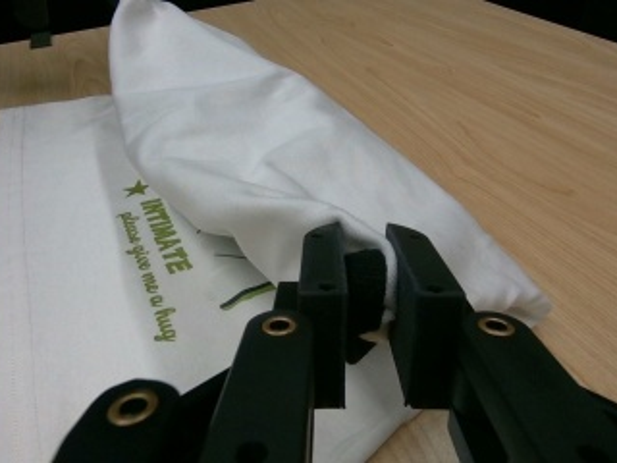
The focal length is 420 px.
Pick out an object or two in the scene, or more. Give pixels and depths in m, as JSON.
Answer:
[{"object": "cloth", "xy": [234, 145], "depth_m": 0.177}]

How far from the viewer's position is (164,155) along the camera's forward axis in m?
0.177

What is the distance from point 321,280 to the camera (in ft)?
0.256

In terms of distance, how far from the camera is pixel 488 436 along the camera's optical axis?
0.211 feet

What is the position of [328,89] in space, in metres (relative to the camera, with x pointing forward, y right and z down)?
(0.353, 0.017, -0.120)

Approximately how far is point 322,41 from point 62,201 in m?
0.306

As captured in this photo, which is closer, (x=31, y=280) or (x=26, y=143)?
(x=31, y=280)

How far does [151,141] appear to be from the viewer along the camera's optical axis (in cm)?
18.5

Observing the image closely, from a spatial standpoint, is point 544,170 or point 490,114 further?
point 490,114

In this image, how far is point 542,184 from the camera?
24.6 centimetres

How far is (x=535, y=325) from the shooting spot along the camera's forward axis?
17.3 centimetres

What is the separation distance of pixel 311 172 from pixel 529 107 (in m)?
0.242

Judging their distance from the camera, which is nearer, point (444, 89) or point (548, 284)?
point (548, 284)

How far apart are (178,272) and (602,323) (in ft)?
0.633

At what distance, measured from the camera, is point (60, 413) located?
0.158 m

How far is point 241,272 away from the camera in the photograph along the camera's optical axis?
0.666 feet

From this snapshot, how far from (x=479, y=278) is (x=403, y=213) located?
0.035 meters

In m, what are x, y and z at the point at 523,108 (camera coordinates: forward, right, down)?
(0.316, 0.166, -0.095)
